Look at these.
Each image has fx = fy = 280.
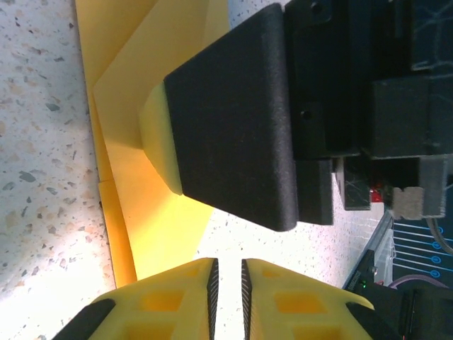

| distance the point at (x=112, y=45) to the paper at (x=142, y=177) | 58 millimetres |
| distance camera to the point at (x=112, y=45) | 115 millimetres |
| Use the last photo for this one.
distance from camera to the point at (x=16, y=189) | 93 millimetres |
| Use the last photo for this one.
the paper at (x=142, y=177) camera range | 129 millimetres |
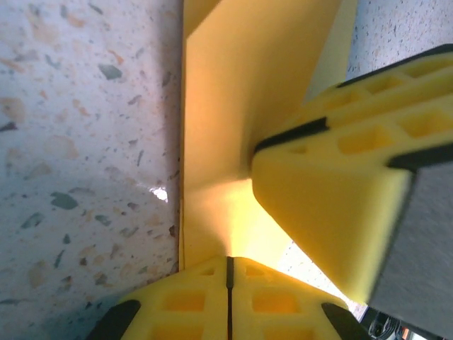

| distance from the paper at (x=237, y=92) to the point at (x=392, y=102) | 39 millimetres |
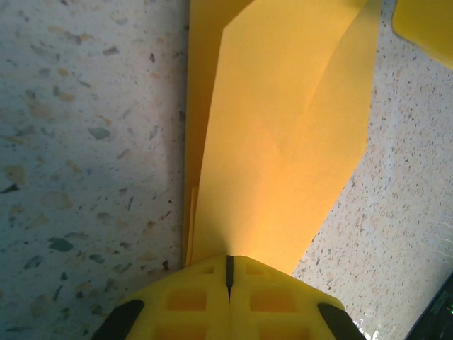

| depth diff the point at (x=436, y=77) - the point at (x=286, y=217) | 66 millimetres |
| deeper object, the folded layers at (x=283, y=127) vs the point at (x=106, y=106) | the folded layers at (x=283, y=127) |
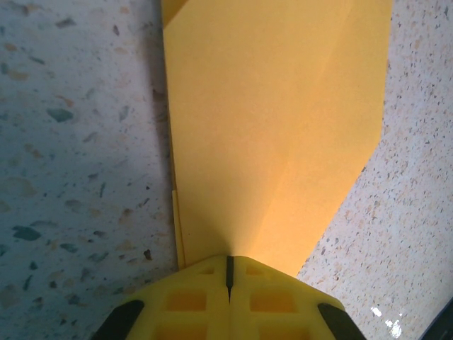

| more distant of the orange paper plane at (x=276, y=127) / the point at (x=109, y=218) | the orange paper plane at (x=276, y=127) |
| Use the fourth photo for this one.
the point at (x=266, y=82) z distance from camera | 82 millimetres |
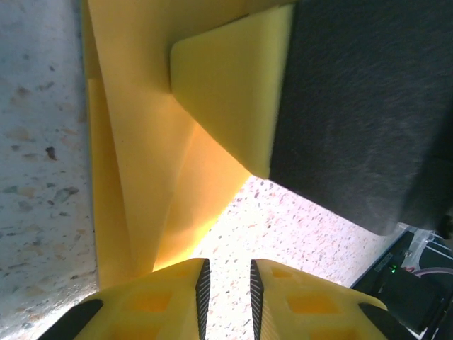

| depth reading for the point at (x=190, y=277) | 74 millimetres |
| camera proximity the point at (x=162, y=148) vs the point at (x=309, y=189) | the point at (x=309, y=189) |
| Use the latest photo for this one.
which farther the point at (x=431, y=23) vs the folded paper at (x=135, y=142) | the folded paper at (x=135, y=142) |
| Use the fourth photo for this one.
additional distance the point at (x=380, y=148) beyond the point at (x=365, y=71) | 23 millimetres |
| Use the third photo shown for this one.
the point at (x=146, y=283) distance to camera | 78 millimetres |
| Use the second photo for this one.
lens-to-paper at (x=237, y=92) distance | 75 millimetres |
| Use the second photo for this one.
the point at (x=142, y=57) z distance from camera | 57 millimetres |
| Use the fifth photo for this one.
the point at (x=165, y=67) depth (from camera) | 76 millimetres |
